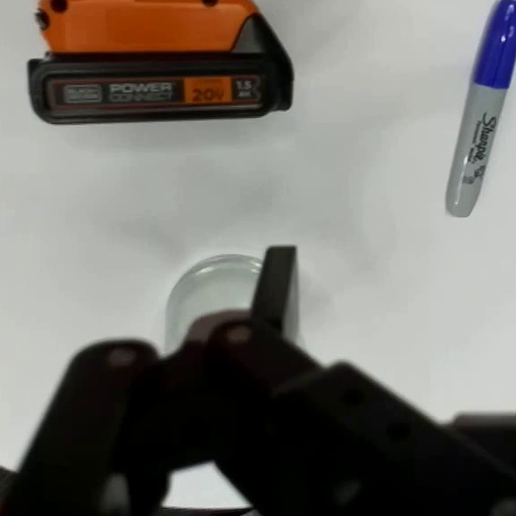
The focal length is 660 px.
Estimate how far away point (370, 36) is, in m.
0.37
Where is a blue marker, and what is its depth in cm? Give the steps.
Position in the image: (504, 32)
Edge pixels: (455, 215), (512, 0)
Apparent size = sqrt((512 - 455)^2 + (215 - 0)^2) = 222 px
True size: about 13.4 cm
Depth = focal length * true size / apparent size = 660 * 13.4 / 222 = 39.8 cm
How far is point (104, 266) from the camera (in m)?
0.38
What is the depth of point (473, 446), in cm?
8.0
